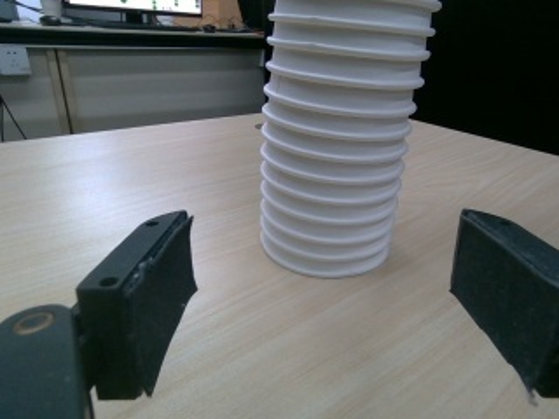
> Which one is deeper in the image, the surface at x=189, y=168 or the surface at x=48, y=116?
The surface at x=48, y=116.
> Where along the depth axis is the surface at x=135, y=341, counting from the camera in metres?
Roughly 0.07 m.
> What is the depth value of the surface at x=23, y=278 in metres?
Roughly 0.21 m.
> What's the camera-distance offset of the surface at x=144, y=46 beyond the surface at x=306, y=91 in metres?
Roughly 1.27 m.
